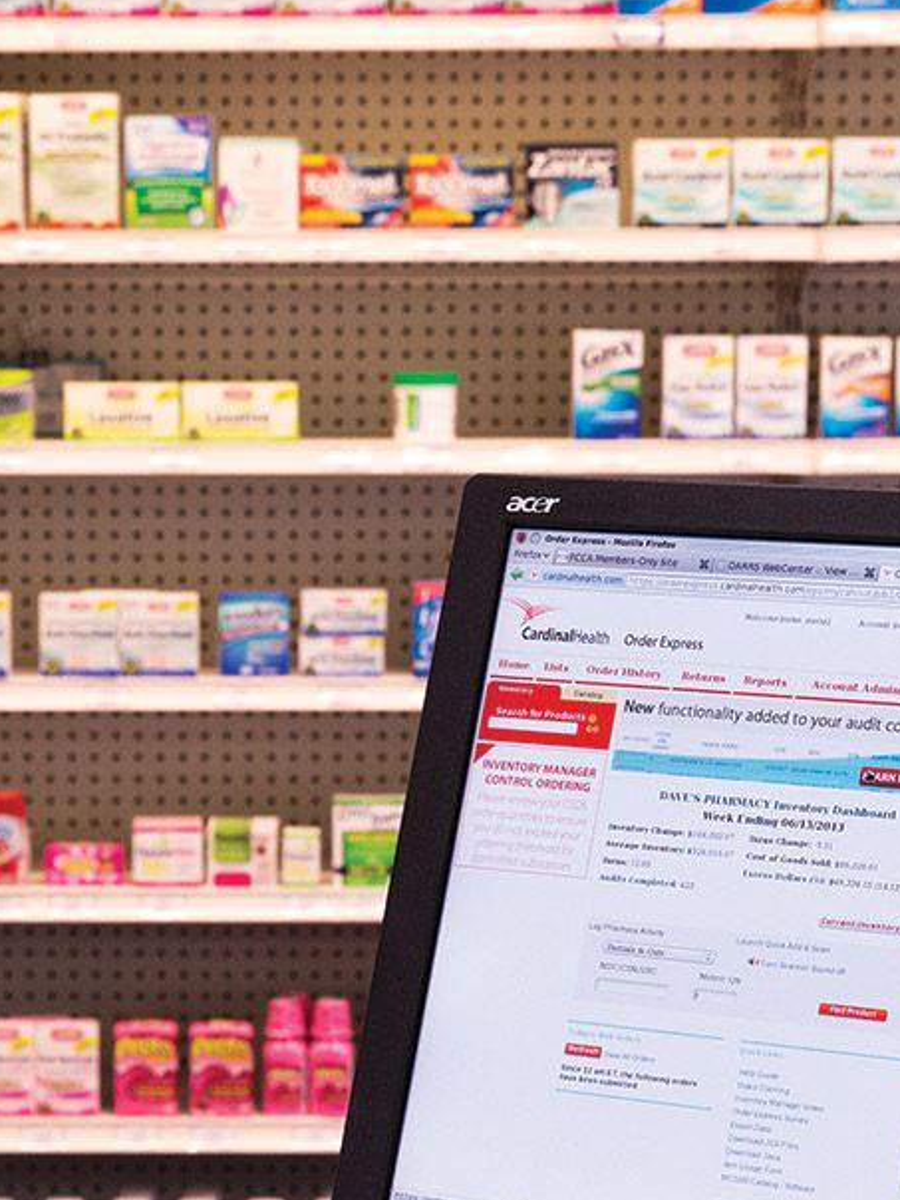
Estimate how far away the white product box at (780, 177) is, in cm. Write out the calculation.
Edges: (731, 182), (830, 182)
Physical size ≈ 15.1 cm
Size in pixels = 830 - 731 = 99 px
Focal length ≈ 2450 px
Distance = focal length * physical size / size in pixels = 2450 * 15.1 / 99 = 373.7 cm
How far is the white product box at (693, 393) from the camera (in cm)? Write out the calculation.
Edges: (697, 334), (697, 440)
Physical size ≈ 16.5 cm
Size in pixels = 440 - 334 = 106 px
Distance = focal length * physical size / size in pixels = 2450 * 16.5 / 106 = 381.4 cm
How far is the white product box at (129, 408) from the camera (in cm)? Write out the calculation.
Edges: (61, 412), (181, 412)
Physical size ≈ 18.8 cm
Size in pixels = 181 - 61 = 120 px
Distance = focal length * physical size / size in pixels = 2450 * 18.8 / 120 = 383.8 cm
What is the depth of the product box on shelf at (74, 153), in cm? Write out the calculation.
Edges: (74, 92), (74, 230)
Physical size ≈ 21.1 cm
Size in pixels = 230 - 92 = 138 px
Distance = focal length * physical size / size in pixels = 2450 * 21.1 / 138 = 374.6 cm
